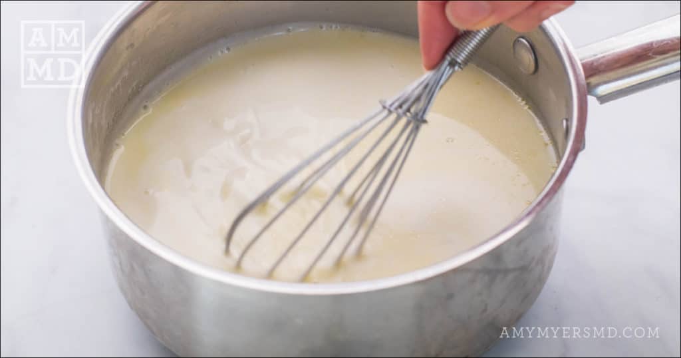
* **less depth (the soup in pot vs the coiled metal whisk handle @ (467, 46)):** the coiled metal whisk handle
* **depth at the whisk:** 19.9 in
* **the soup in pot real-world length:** 6.9 in
